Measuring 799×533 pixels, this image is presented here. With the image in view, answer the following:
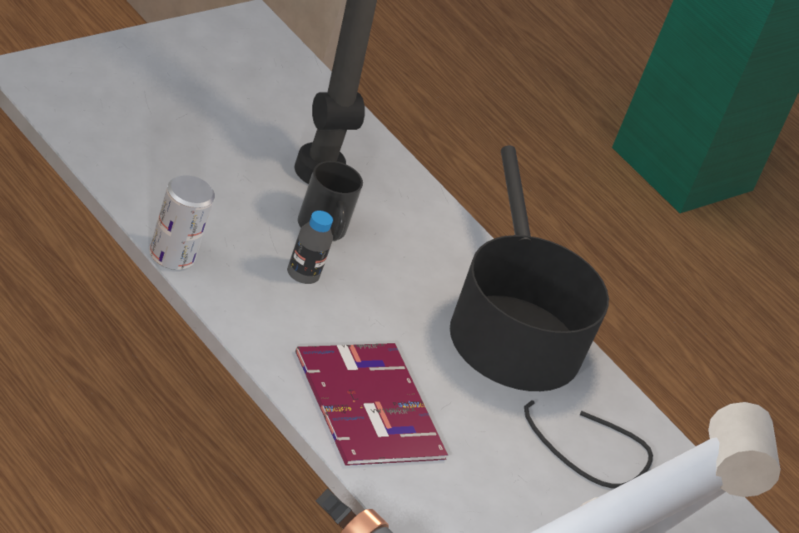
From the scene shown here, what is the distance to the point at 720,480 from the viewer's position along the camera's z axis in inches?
133.24

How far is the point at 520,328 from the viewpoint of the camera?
3789 mm

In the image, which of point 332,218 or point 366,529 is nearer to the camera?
point 366,529

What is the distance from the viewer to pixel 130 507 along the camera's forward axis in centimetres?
446.3

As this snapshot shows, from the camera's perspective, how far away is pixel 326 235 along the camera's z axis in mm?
3860

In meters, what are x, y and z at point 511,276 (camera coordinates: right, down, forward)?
(0.159, 0.015, 3.976)

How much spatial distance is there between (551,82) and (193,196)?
6.671 ft

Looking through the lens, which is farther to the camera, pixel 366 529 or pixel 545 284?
pixel 545 284

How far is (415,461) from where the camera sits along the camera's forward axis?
145.24 inches

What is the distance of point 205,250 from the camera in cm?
389.7

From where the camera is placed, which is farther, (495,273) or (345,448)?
(495,273)

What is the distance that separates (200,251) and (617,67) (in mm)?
2097

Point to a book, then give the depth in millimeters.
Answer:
[370, 404], 3736 millimeters

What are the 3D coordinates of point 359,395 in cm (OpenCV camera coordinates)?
(-5.3, 17.2, 374.4)

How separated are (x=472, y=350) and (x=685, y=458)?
0.537m

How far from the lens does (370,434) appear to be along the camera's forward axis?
369.1 cm

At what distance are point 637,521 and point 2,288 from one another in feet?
5.634

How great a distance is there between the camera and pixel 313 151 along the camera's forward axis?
13.316ft
